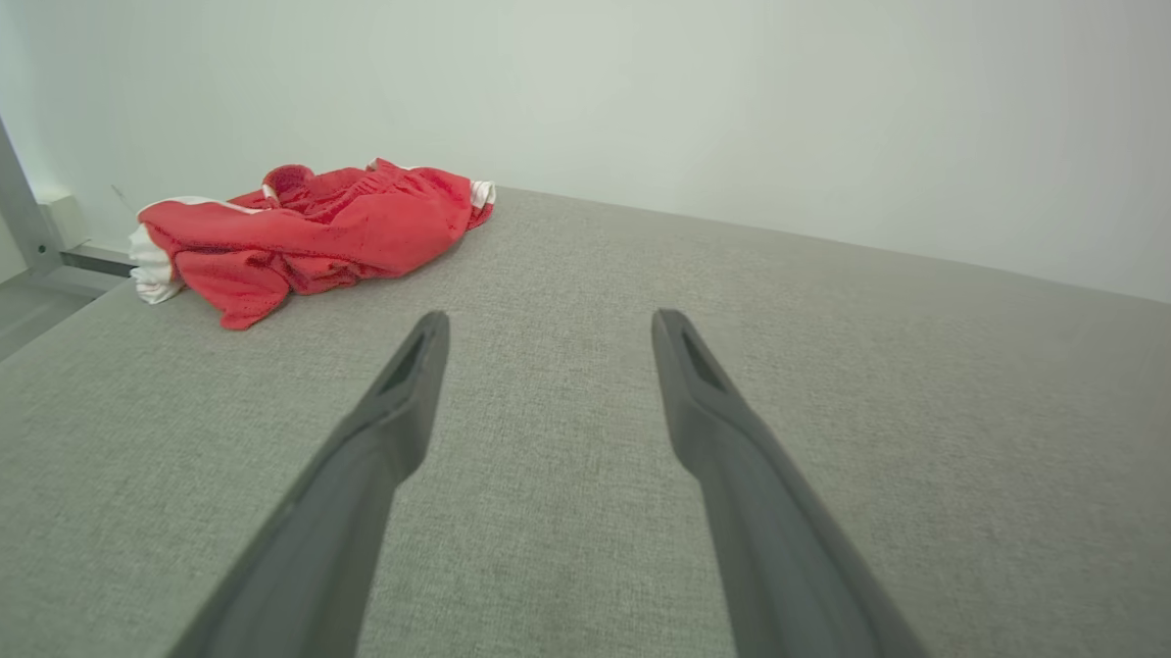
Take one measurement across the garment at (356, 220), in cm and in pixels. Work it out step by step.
Real size ≈ 24.8 cm
Edge pixels: (137, 283), (489, 182)
Size in pixels = √((489 − 137)² + (283 − 182)²) = 366 px
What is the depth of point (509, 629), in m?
0.173
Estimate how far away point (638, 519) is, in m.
0.204
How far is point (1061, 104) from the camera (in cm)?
52.8
